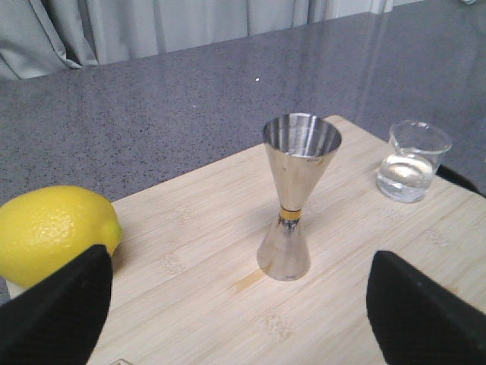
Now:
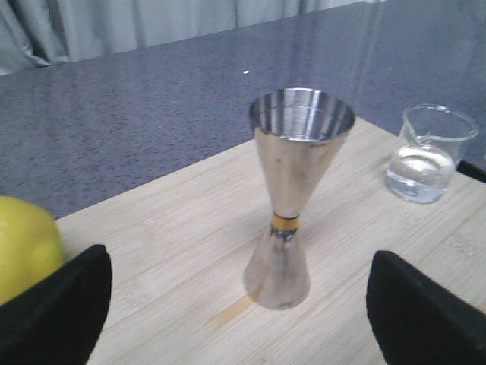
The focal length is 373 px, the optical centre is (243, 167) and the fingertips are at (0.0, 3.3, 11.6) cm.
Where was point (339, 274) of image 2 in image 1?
[334, 256]
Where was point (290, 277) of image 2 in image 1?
[294, 256]
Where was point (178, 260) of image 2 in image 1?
[204, 240]
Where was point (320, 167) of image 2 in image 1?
[315, 174]
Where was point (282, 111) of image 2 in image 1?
[287, 130]
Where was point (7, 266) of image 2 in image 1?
[86, 238]
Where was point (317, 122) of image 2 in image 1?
[315, 139]
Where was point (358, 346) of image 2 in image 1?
[347, 310]
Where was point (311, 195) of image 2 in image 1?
[310, 194]
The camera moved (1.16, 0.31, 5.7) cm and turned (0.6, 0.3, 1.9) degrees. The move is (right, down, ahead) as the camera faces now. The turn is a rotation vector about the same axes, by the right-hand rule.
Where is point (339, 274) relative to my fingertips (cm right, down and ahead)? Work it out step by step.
Match in image 1: (334, 256)
Lens distortion: small
Corrected for the turn = (334, 256) rotated by (-0.6, -0.3, -1.9) degrees = (335, 257)
Disparity in y = 257 - 274 = -17 px
Pixels from centre = 257 - 167 = 90 px
Depth = (focal length * move down - pixels from centre * move ahead) / disparity = (373 * 0.31 - 90 * 5.7) / (-17) = (115.63 - 513) / (-17) = -397.37 / (-17) = 23.4 cm
Right of the camera = (x - centre x) * depth / focal length = (339 - 243) * 23.4 / 373 = 6.0 cm
Down from the camera = (y - centre y) * depth / focal length = (274 - 167) * 23.4 / 373 = 6.7 cm
Offset = (right, down, depth) - fingertips = (6.0, 6.7, 23.4) - (0.0, 3.3, 11.6) = (6.0, 3.4, 11.8) cm
Between the fingers? no
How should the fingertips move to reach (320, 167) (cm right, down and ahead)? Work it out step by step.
Match in image 1: (315, 174)
Lens distortion: small
Corrected for the turn = (315, 174) rotated by (-0.6, -0.3, -1.9) degrees = (313, 176)
Disparity in y = 176 - 167 = 9 px, too small to triangulate
Depth by eye ~ 16.5 cm
Right of the camera = (x - centre x) * depth / focal length = (320 - 243) * 16.5 / 373 = 3.4 cm
Down from the camera = (y - centre y) * depth / focal length = (167 - 167) * 16.5 / 373 = 0.0 cm
Offset = (right, down, depth) - fingertips = (3.4, 0.0, 16.5) - (0.0, 3.3, 11.6) = (3.4, -3.3, 4.9) cm
Between the fingers? no
